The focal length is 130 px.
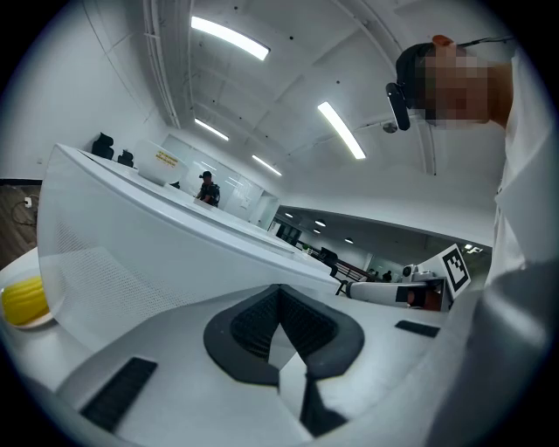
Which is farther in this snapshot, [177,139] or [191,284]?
[177,139]

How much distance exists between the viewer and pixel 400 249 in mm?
3091

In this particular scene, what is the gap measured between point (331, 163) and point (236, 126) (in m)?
3.426

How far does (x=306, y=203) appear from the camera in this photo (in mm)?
4654

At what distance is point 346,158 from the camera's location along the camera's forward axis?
3.311 m

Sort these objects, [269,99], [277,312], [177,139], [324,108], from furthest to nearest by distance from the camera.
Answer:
[177,139] → [269,99] → [324,108] → [277,312]

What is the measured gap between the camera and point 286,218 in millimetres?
5579

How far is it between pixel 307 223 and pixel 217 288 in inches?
210.26

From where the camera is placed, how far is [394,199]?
2.404 m

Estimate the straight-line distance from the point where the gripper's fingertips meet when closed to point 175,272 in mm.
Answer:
106

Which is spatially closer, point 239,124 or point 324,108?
point 324,108

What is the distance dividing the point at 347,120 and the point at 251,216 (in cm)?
453.8

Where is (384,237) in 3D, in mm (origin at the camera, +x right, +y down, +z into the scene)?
(3277, 481, 3416)

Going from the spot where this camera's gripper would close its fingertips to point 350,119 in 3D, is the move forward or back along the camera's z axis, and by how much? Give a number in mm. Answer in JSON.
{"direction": "forward", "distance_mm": 1979}

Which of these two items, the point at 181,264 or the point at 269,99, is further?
the point at 269,99

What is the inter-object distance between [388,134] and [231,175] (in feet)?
16.410

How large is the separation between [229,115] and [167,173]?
502.5 centimetres

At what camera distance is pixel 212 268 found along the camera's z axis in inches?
4.41

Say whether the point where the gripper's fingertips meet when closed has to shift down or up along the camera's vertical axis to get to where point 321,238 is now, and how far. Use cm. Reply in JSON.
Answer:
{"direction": "down", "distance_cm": 65.2}

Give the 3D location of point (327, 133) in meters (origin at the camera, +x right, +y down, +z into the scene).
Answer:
(1.239, -2.245, 2.877)

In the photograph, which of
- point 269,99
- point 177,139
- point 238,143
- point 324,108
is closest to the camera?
point 324,108

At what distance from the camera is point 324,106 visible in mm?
1425

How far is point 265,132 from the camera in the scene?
3943mm

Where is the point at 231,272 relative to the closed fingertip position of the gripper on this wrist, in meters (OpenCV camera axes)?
(-0.052, -0.005, 0.006)

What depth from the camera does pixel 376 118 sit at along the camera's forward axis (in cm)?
175.6

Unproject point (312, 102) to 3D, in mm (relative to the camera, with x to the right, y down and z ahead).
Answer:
(725, -2540, 2208)

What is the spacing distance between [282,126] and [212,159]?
112.63 inches
